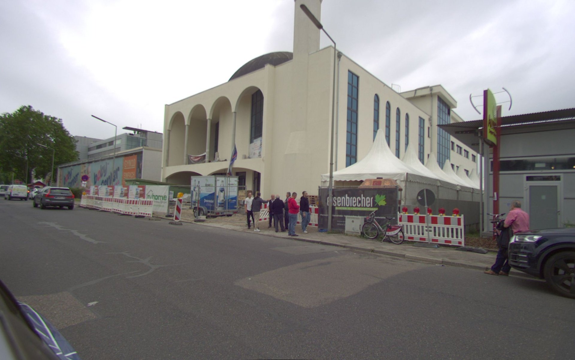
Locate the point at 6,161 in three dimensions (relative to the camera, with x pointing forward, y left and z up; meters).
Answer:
(71.07, 65.70, 3.99)

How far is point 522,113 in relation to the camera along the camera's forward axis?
469 inches

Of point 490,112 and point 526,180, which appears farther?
point 526,180

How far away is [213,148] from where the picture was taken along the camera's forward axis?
1593 inches

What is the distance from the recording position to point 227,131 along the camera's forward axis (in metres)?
30.4

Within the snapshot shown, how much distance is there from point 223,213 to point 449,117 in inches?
1458

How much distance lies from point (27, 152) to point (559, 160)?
9859 cm

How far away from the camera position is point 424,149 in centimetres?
3518

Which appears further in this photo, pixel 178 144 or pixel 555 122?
pixel 178 144

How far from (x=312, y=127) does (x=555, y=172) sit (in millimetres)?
13264

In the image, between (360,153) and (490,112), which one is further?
(360,153)

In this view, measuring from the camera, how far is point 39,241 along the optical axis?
26.8 ft

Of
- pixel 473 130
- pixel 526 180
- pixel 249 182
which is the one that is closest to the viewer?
pixel 526 180

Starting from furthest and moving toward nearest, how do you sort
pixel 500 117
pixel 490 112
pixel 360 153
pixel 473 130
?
pixel 360 153 → pixel 473 130 → pixel 500 117 → pixel 490 112

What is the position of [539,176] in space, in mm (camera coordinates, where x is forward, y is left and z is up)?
(12375, -10633, 88)

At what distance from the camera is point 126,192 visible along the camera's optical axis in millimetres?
24393

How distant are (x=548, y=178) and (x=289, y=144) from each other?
47.7 ft

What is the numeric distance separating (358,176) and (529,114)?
764cm

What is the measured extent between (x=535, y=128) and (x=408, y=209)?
6.06 metres

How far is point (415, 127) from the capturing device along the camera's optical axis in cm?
3291

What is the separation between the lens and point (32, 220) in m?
14.0

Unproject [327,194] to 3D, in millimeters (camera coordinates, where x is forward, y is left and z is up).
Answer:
(13115, -1944, -654)

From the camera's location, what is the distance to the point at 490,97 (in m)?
10.2
